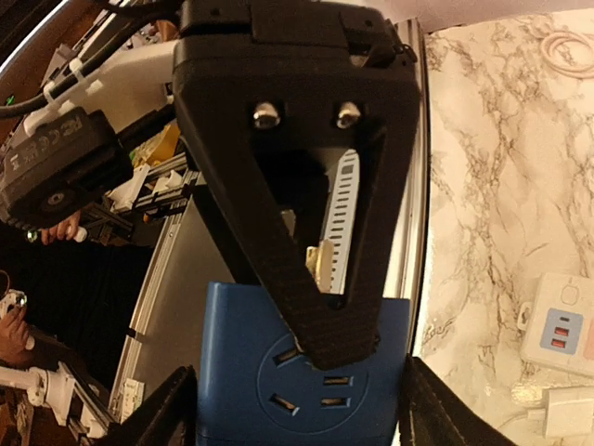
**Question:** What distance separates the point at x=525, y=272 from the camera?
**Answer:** It's 0.248m away.

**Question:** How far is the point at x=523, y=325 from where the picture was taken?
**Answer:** The point at x=523, y=325 sits about 0.225m away.

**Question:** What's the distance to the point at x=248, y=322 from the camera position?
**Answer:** It's 0.078m away.

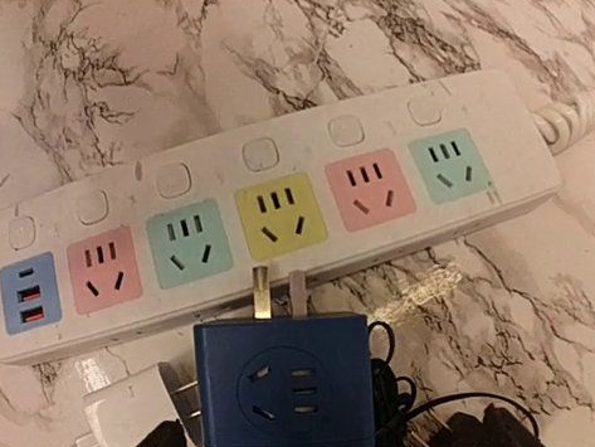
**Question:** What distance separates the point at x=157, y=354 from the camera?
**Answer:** It's 0.199m away.

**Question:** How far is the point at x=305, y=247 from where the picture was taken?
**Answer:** The point at x=305, y=247 sits about 0.184m away.

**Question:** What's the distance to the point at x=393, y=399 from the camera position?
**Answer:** It's 0.185m away.

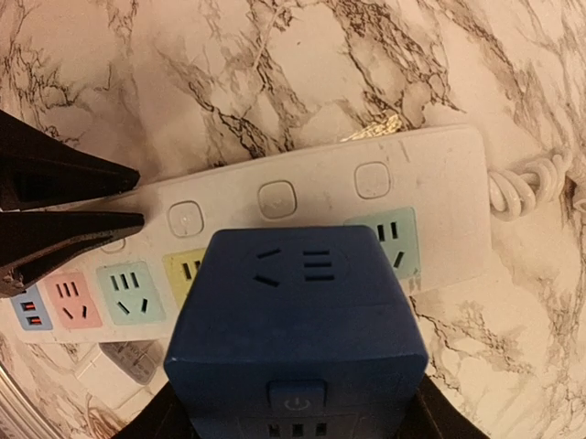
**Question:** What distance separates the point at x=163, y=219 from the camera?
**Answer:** It's 0.136m away.

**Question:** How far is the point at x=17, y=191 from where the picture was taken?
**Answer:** The point at x=17, y=191 sits about 0.107m away.

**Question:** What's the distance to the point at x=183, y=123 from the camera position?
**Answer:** It's 0.156m away.

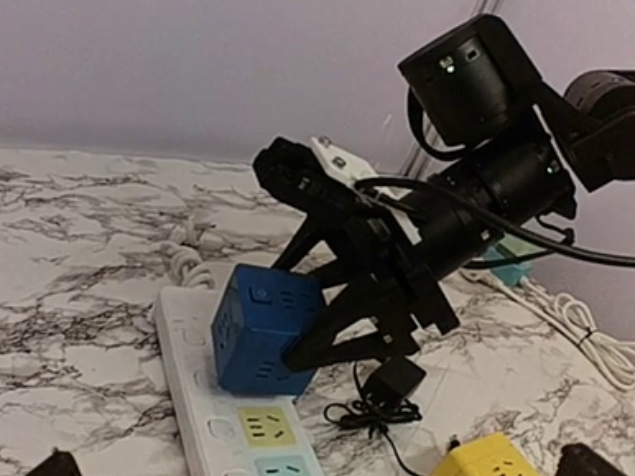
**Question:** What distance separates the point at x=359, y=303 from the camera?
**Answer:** It's 0.310m away.

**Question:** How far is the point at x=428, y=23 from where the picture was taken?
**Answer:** The point at x=428, y=23 sits about 0.861m away.

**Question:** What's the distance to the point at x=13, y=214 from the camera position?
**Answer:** It's 0.477m away.

